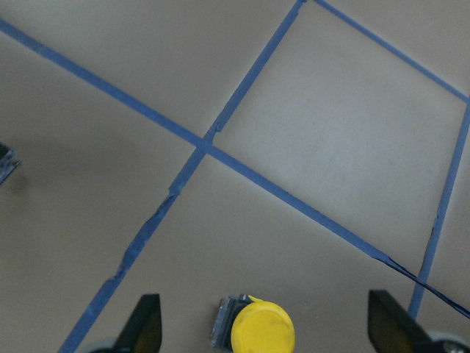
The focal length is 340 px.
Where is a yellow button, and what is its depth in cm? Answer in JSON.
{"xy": [263, 327], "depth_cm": 20.4}
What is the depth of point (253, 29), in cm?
35.5
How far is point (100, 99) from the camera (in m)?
0.291
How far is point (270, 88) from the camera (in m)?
0.340
